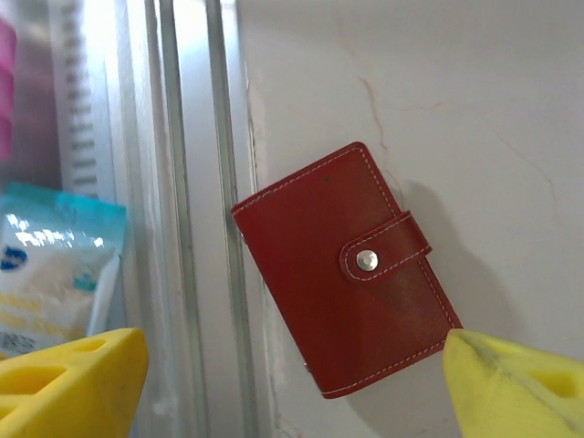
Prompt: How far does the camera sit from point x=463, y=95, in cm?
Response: 17.1 centimetres.

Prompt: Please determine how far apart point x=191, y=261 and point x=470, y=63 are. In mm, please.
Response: 179 millimetres.

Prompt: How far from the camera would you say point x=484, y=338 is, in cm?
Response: 8.4 centimetres.

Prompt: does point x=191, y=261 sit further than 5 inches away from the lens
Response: Yes.

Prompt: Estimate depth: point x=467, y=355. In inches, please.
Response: 3.2 inches.

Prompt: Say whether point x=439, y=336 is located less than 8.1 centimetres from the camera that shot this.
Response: No.

